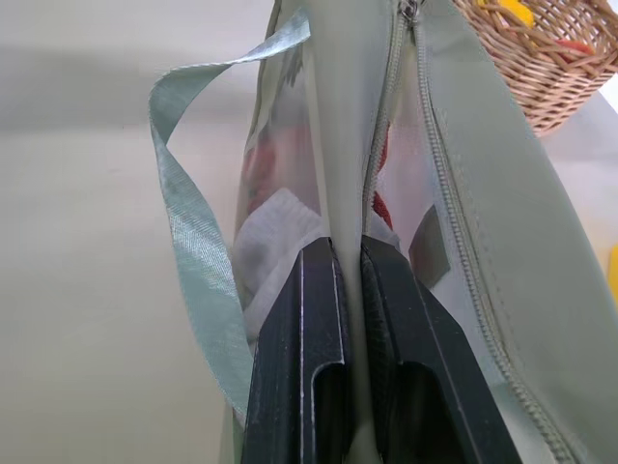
What's the range from the camera to point <437, 196>? I need it in cm. Reply in plain English.
=> 10.0 cm from the camera.
What's the range from the camera to point <389, 389>? I need it in cm. Reply in plain English.
=> 6.1 cm from the camera.
What's the range from the camera to point <307, 251>? I need it in cm. Reply in plain English.
=> 7.7 cm from the camera.
What's the range from the camera to point <434, 60>? I need it in cm. Reply in plain English.
=> 11.1 cm from the camera.
What's the range from the camera to point <564, 59>? I need it in cm. Reply in plain English.
=> 33.2 cm from the camera.
